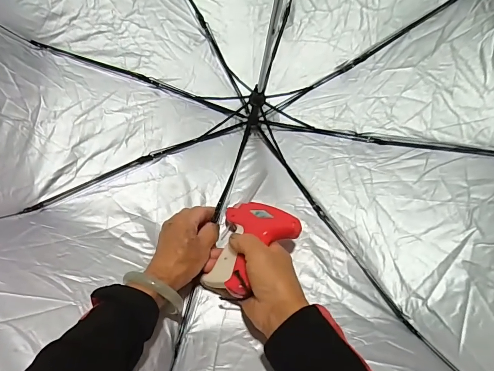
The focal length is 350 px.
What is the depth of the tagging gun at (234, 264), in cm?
41.4
